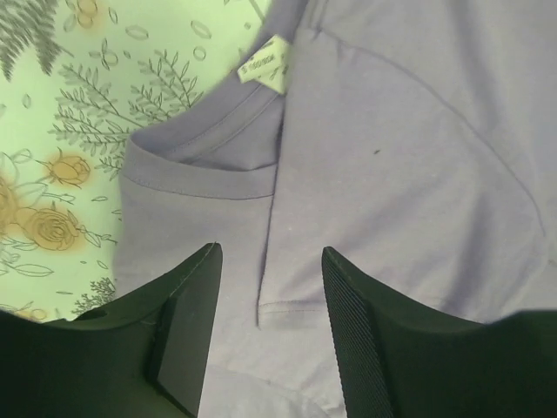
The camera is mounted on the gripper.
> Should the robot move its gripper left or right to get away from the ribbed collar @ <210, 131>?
Right.
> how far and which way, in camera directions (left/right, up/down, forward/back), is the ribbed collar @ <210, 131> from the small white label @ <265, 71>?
Left by 3.1 cm, down by 3.2 cm, forward by 0.7 cm.
